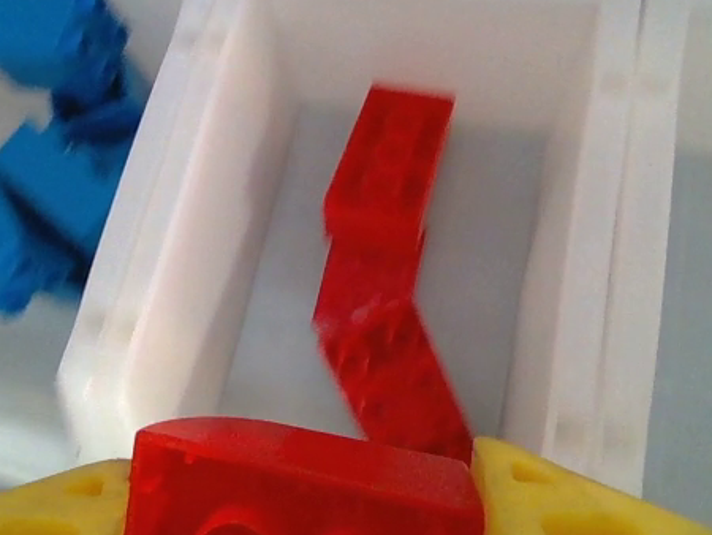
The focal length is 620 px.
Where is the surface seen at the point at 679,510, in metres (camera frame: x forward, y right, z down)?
(0.205, 0.101, 0.076)

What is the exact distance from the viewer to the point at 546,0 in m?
0.174

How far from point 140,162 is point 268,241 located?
0.079 m

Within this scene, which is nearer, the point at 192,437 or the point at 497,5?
the point at 192,437

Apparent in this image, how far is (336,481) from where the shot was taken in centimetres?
6.8

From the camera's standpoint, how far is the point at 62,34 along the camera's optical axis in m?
0.192

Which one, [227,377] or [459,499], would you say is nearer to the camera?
[459,499]

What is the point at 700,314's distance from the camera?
219 mm

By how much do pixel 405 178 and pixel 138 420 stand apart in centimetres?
11.2

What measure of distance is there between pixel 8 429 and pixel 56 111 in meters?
0.115

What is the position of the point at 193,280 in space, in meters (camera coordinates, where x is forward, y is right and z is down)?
(0.182, -0.049, 0.004)

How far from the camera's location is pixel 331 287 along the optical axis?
0.690 ft

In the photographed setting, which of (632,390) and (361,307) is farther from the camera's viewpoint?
(361,307)

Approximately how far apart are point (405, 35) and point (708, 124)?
10.6 cm

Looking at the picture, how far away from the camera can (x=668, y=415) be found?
212mm

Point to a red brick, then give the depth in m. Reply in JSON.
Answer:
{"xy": [301, 516], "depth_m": 0.068}

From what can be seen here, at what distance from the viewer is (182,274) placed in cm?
17.4

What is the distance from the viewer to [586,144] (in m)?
0.161
